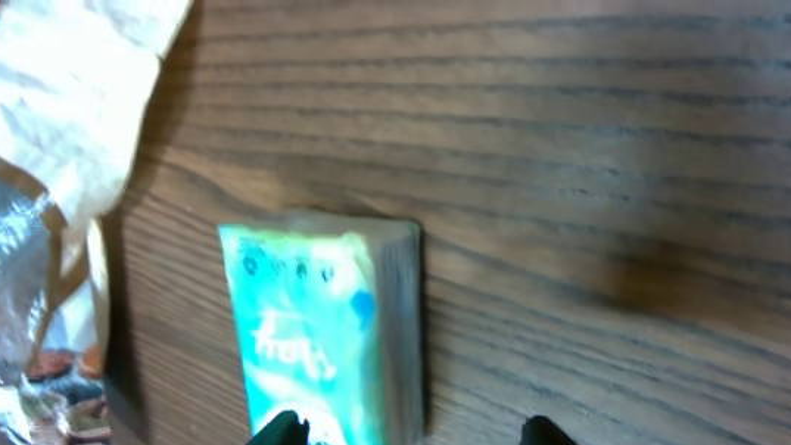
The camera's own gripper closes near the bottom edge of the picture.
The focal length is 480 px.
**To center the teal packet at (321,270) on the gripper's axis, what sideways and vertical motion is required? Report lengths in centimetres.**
2.5 centimetres to the left, 2.2 centimetres up.

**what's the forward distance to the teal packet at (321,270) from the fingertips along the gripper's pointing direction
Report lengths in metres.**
0.031 metres.

